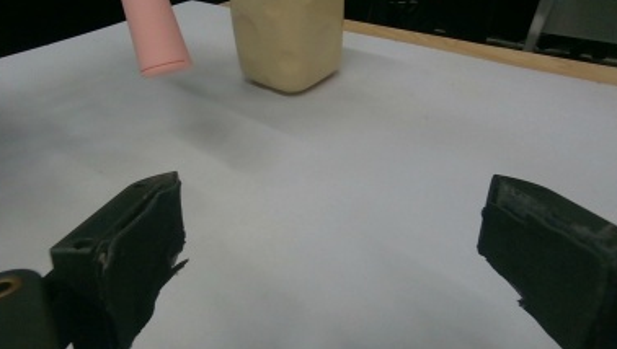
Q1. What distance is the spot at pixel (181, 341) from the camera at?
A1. 16 cm

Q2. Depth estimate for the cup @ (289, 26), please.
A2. 28 cm

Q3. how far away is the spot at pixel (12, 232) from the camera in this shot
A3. 21 cm

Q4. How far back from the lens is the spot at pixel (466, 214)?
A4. 21 cm

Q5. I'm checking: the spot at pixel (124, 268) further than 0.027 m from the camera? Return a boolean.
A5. true

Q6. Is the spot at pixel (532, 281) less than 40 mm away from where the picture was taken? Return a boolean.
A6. false

